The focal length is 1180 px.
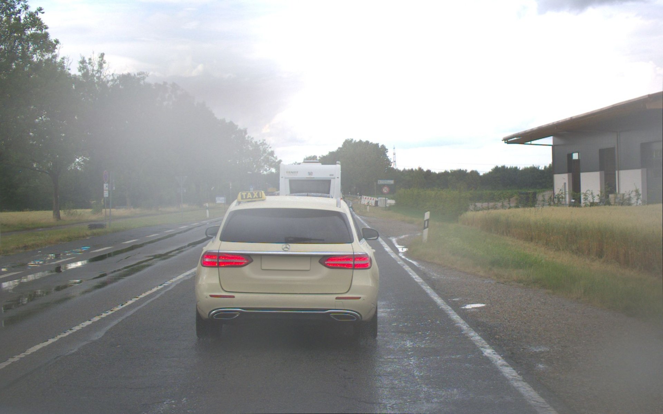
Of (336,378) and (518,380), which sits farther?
(336,378)

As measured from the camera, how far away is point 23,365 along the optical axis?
10282 millimetres

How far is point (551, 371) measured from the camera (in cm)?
1075

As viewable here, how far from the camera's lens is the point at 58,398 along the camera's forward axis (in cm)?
875

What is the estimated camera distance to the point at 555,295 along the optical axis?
1834cm

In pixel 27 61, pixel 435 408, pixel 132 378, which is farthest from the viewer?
pixel 27 61

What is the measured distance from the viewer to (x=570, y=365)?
11033mm

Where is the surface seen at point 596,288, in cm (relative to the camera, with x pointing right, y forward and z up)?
(403, 1781, -129)

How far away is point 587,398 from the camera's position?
9.18m

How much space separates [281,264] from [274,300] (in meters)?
0.34

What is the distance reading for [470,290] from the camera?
62.6ft

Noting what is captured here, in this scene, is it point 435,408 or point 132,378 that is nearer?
point 435,408

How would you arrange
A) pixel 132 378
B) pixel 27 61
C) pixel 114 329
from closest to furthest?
pixel 132 378, pixel 114 329, pixel 27 61

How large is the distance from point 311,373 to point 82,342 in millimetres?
2556

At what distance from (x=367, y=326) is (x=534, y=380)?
1921 mm

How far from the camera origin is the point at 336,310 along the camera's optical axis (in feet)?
35.5

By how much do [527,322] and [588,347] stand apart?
82.9 inches

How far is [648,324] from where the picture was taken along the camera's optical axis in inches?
582

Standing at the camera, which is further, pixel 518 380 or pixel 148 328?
pixel 148 328

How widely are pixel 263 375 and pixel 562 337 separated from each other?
167 inches

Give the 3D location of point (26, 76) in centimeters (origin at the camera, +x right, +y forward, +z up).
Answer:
(-1262, 4928, 522)

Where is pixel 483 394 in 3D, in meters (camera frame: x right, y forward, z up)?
(1.17, 8.95, -1.44)

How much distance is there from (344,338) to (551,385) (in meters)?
2.01
